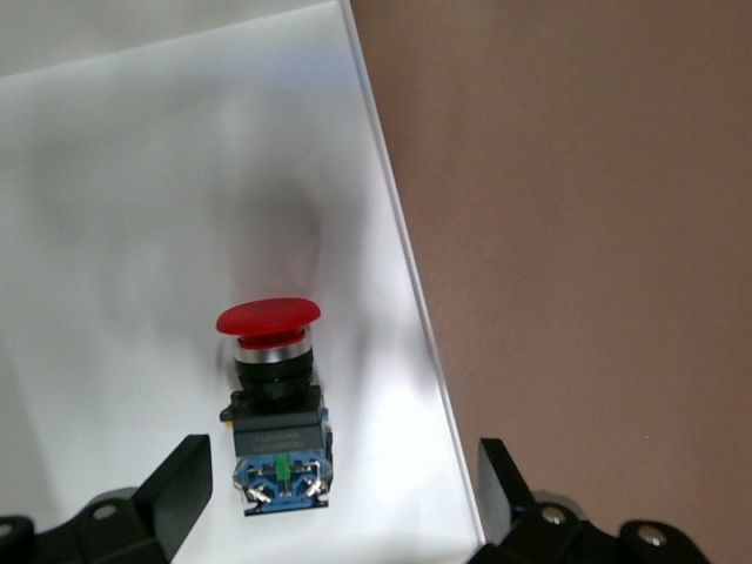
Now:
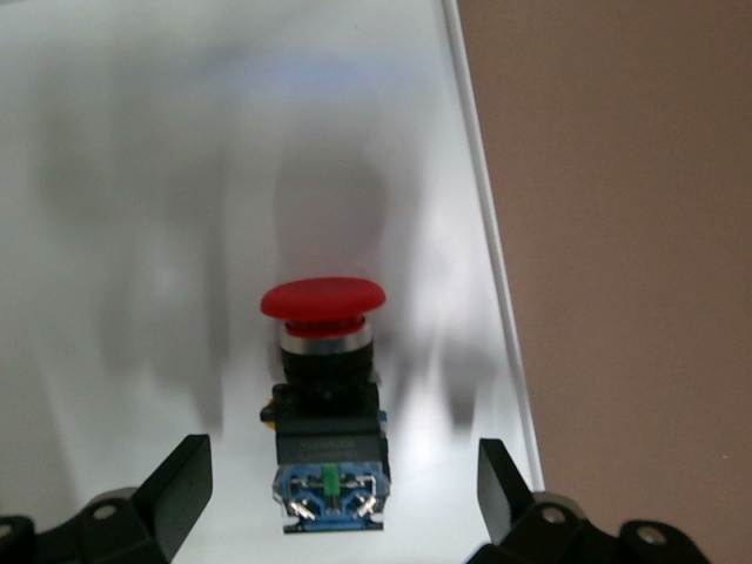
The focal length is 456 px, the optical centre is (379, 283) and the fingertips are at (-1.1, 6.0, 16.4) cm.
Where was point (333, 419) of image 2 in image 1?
[281, 415]
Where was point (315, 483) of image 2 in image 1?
[269, 471]
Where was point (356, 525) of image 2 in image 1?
[305, 505]
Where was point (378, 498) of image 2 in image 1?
[323, 480]
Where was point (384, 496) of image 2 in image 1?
[328, 478]
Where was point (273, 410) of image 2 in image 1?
[230, 412]
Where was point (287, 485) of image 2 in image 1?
[245, 474]
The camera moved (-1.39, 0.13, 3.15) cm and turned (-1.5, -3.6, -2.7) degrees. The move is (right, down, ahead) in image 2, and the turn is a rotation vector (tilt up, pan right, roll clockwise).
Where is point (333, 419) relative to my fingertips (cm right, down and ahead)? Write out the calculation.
In image 1: (281, 415)
Lens distortion: small
Corrected for the turn = (281, 415) rotated by (1.5, 3.6, 2.7) degrees = (305, 397)
Disparity in x = 305 - 333 = -28 px
Pixels from centre = 305 - 379 = -74 px
Depth = (focal length * move right - pixels from centre * move ahead) / disparity = (456 * (-1.39) - (-74) * 3.15) / (-28) = (-633.84 - (-233.1)) / (-28) = -400.74 / (-28) = 14.3 cm
Right of the camera = (x - centre x) * depth / focal length = (333 - 379) * 14.3 / 456 = -1.4 cm
Down from the camera = (y - centre y) * depth / focal length = (419 - 283) * 14.3 / 456 = 4.3 cm
From the fingertips = (right, down, depth) - fingertips = (-1.4, 4.3, 14.3) - (-1.1, 6.0, 16.4) = (-0.3, -1.7, -2.1) cm
Would closing now pinch that exact spot? no
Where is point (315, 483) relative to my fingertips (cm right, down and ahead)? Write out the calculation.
In image 1: (269, 471)
Lens distortion: small
Corrected for the turn = (269, 471) rotated by (1.5, 3.6, 2.7) degrees = (292, 450)
Disparity in y = 450 - 483 = -33 px
Pixels from centre = 450 - 283 = 167 px
Depth = (focal length * move down - pixels from centre * move ahead) / disparity = (456 * 0.13 - 167 * 3.15) / (-33) = (59.28 - 526.05) / (-33) = -466.77 / (-33) = 14.1 cm
Right of the camera = (x - centre x) * depth / focal length = (315 - 379) * 14.1 / 456 = -2.0 cm
Down from the camera = (y - centre y) * depth / focal length = (483 - 283) * 14.1 / 456 = 6.2 cm
From the fingertips = (right, down, depth) - fingertips = (-2.0, 6.2, 14.1) - (-1.1, 6.0, 16.4) = (-0.9, 0.2, -2.3) cm
Would closing now pinch that exact spot? yes
